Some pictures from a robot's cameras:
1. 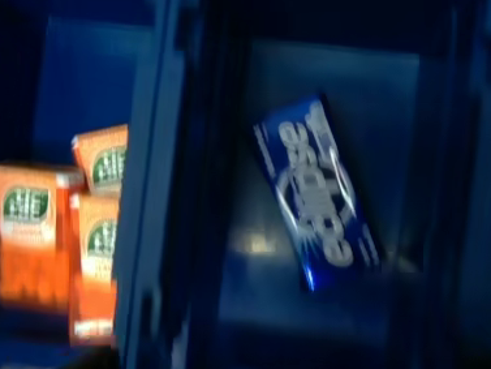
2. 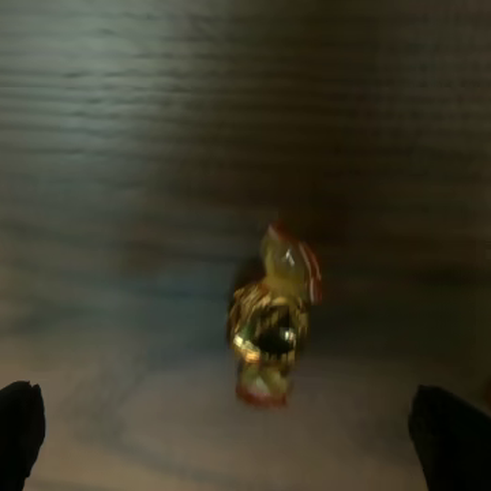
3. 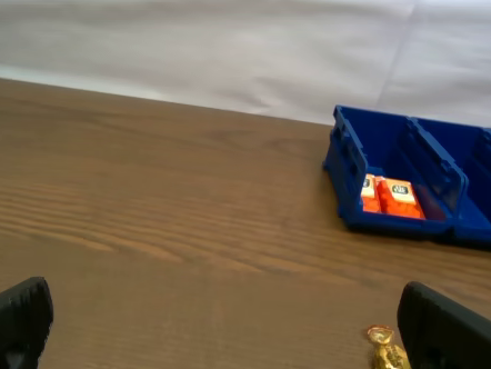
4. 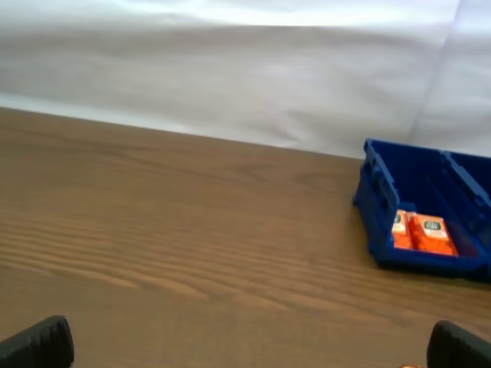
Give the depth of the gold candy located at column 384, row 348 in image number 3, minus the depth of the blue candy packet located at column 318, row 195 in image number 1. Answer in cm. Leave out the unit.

7.7

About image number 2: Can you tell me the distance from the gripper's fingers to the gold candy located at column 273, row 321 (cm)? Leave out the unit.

2.0

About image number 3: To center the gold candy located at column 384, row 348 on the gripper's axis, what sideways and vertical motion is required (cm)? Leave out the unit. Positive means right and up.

11.5, -15.9

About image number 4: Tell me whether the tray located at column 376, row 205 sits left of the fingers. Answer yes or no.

no

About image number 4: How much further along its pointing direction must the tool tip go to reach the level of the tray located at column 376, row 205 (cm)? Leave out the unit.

28.8

